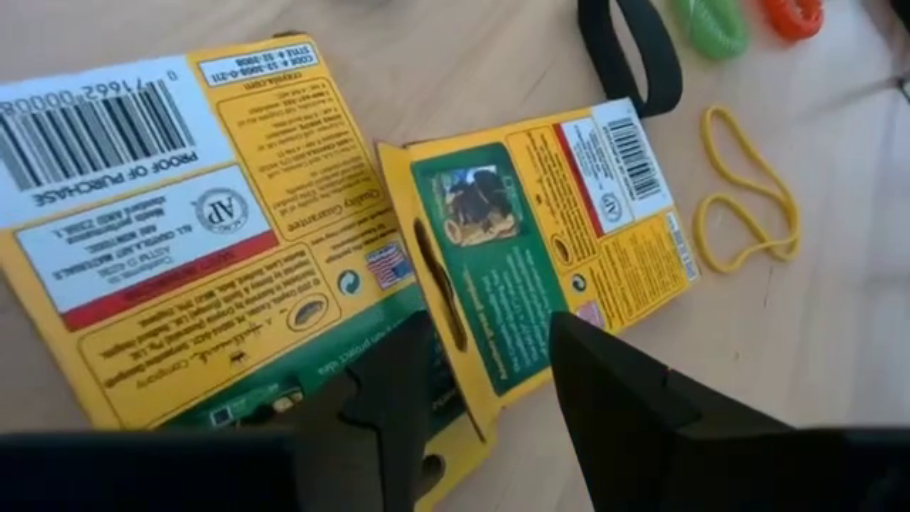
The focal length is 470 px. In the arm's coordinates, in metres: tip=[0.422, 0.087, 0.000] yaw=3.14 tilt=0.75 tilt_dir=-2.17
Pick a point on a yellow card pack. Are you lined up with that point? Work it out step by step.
Yellow card pack: at (522, 226)
Spot straight below the gripper: (484, 334)
Error right in the picture ≈ 0.012 m
Error up in the picture ≈ 0.029 m
Picture right, in the arm's axes = (cos(yaw), sin(yaw)) = (cos(3.14), sin(3.14)) = (-1.000, 0.002)
Picture up, in the arm's axes = (-sin(yaw), cos(yaw)) = (-0.002, -1.000)
Move = error right × picture right + error up × picture up = 0.012 × (-1.000, 0.002) + 0.029 × (-0.002, -1.000) = (-0.012, -0.029) m
Goal = tip + move = (0.422, 0.087) + (-0.012, -0.029) = (0.410, 0.058) m
Distance to move = √((-0.012)² + (-0.029)²) = 0.031 m
Lined up (within 0.02 m)? 0.031 ≥ 0.02, so no
